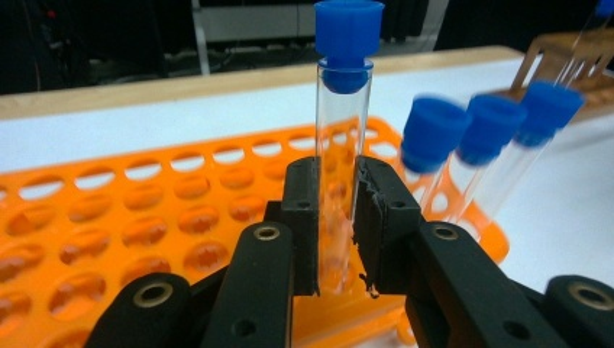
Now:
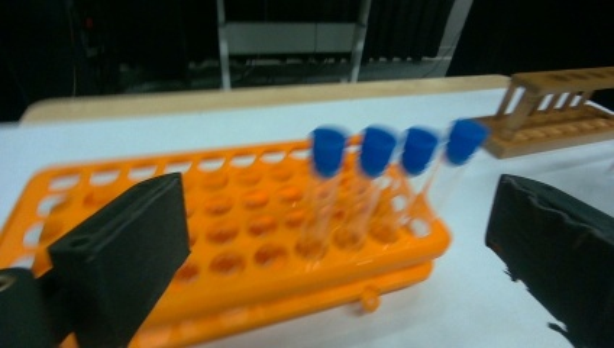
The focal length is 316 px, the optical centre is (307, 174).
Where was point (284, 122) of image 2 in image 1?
[274, 107]
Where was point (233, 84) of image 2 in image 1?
[213, 71]
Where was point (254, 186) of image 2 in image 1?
[246, 188]
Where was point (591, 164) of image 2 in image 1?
out of view
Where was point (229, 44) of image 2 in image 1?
[206, 30]
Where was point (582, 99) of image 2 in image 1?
[599, 67]
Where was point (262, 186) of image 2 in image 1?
[257, 187]
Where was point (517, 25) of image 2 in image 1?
out of view
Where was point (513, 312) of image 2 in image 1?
hidden
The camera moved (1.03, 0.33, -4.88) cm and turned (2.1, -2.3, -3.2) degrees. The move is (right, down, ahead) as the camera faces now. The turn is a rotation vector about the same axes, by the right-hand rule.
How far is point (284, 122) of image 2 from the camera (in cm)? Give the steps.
In image 1: (274, 107)
Lens distortion: small
With the camera's turn undone = (274, 107) rotated by (-2.1, 2.3, 3.2) degrees = (290, 118)
Disparity in x = 290 - 284 = 6 px, too small to triangulate
Depth by eye ≈ 37.3 cm
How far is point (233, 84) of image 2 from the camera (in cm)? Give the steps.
In image 1: (213, 71)
Lens distortion: small
With the camera's turn undone = (213, 71) rotated by (-2.1, 2.3, 3.2) degrees = (233, 80)
Disparity in y = 80 - 84 = -4 px, too small to triangulate
Depth by eye ≈ 185.8 cm
